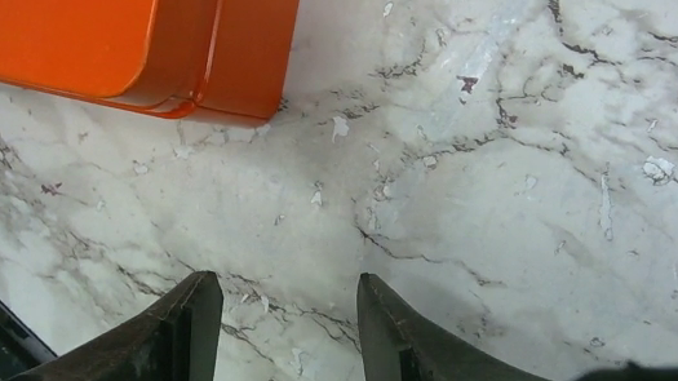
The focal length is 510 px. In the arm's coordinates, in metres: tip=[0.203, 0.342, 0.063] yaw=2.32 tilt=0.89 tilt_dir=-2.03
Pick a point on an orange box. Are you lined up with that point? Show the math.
Orange box: at (158, 10)
Spot straight below the gripper: (339, 264)
Gap right in the picture ≈ -0.016 m
Gap up in the picture ≈ 0.072 m
Picture right, in the arm's axes = (cos(yaw), sin(yaw)) = (cos(2.32), sin(2.32)) = (-0.681, 0.732)
Picture up, in the arm's axes = (-sin(yaw), cos(yaw)) = (-0.732, -0.681)
Move = gap right * picture right + gap up * picture up = -0.016 * (-0.681, 0.732) + 0.072 * (-0.732, -0.681) = (-0.042, -0.061) m
Goal = tip + move = (0.203, 0.342) + (-0.042, -0.061) = (0.161, 0.281) m
Distance to move = sqrt((-0.042)^2 + (-0.061)^2) = 0.074 m
Lined up (within 0.02 m)? 0.074 >= 0.02, so no
